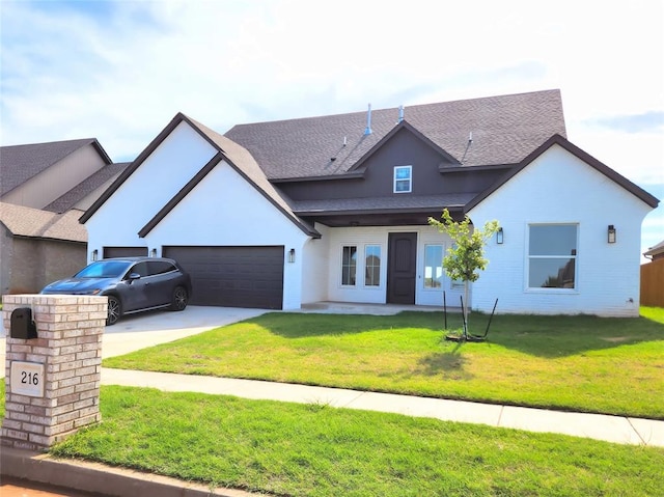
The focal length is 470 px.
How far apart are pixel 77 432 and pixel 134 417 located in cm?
55

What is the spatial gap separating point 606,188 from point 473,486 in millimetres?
11125

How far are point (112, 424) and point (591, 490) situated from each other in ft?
14.4

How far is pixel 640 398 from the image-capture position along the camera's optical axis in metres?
5.63

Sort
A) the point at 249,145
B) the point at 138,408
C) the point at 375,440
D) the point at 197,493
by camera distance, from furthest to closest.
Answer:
the point at 249,145, the point at 138,408, the point at 375,440, the point at 197,493

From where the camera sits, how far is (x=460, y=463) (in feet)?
12.7

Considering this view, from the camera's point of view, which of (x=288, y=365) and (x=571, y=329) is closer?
(x=288, y=365)

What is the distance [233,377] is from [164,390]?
3.70ft

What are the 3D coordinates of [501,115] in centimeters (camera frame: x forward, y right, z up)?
(1795, 649, 508)

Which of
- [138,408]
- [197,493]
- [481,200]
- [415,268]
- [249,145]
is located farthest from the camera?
[249,145]

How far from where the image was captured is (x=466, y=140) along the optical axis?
17016 mm

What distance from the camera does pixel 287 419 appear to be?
4863 millimetres

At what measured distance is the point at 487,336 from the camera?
9484 mm

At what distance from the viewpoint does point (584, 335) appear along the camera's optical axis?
973 cm

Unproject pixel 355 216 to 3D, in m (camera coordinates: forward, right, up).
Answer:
(15.79, 0.79, 1.08)

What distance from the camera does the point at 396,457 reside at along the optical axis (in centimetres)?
397

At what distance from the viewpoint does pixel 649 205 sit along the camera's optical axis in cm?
1181

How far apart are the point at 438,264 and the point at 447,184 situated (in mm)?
2746

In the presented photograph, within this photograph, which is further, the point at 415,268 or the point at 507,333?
the point at 415,268

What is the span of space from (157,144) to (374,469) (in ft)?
57.5

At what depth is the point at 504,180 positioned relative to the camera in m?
12.9

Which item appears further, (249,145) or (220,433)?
(249,145)

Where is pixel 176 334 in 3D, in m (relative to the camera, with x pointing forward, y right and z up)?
(10.68, -3.53, -1.96)
